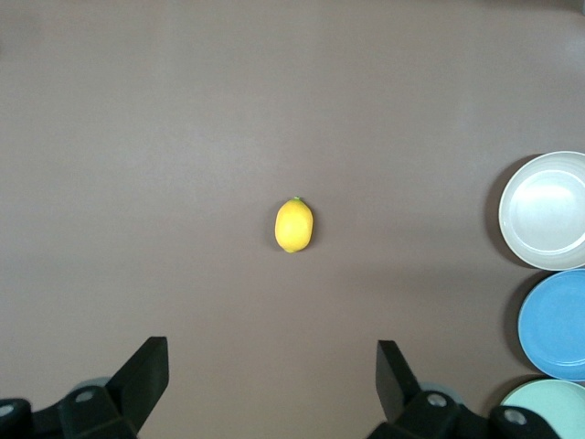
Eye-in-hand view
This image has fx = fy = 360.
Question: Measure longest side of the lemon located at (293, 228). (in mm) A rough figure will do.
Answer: Approximately 90 mm

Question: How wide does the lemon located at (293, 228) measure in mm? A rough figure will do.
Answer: Approximately 60 mm

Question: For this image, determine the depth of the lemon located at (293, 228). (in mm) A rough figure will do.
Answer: Approximately 575 mm

